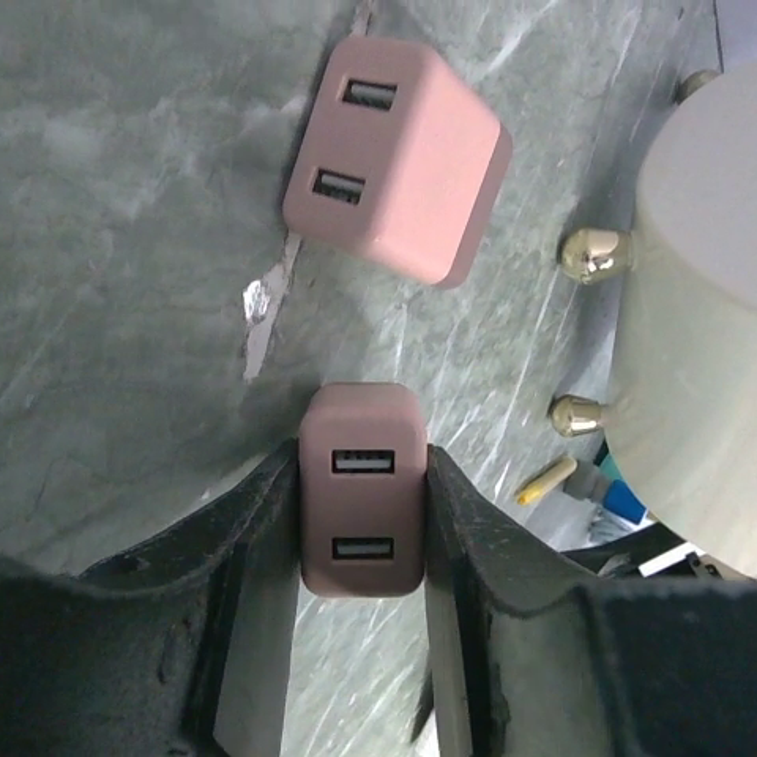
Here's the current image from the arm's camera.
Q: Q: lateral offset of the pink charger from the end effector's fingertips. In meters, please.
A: 0.008 m to the left
